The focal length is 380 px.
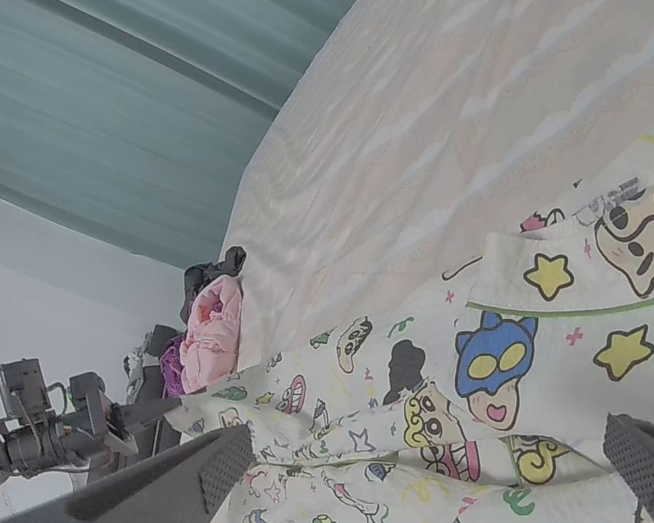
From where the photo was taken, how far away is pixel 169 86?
5.394 feet

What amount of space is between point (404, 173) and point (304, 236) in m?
0.240

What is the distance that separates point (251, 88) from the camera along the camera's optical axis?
1.644 metres

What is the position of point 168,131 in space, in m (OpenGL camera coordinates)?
(-0.824, 0.644, -1.841)

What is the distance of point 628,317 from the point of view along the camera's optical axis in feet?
0.360

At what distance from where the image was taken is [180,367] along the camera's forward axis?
34.25 inches

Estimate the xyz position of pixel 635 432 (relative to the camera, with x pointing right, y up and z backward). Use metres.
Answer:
(0.067, -0.041, -0.062)

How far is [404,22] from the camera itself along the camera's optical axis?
51.8cm

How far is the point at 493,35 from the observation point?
0.927 ft

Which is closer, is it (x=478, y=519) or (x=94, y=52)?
(x=478, y=519)

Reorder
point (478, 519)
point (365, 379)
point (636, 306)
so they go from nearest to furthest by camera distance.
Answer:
1. point (636, 306)
2. point (478, 519)
3. point (365, 379)

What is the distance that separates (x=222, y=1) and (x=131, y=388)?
2218 mm

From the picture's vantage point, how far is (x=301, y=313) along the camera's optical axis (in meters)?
0.458

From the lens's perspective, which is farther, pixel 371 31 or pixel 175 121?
pixel 175 121

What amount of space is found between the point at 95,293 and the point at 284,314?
2.396 m

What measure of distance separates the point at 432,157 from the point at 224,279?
0.627 meters

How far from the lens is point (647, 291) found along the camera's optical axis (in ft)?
0.345

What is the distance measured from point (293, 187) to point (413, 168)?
0.421m

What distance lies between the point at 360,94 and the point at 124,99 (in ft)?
5.348

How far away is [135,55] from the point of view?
4.968 ft

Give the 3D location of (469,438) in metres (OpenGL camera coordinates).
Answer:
(0.069, -0.091, -0.171)

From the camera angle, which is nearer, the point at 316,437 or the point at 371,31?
the point at 316,437

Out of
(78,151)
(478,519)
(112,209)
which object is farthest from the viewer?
(112,209)
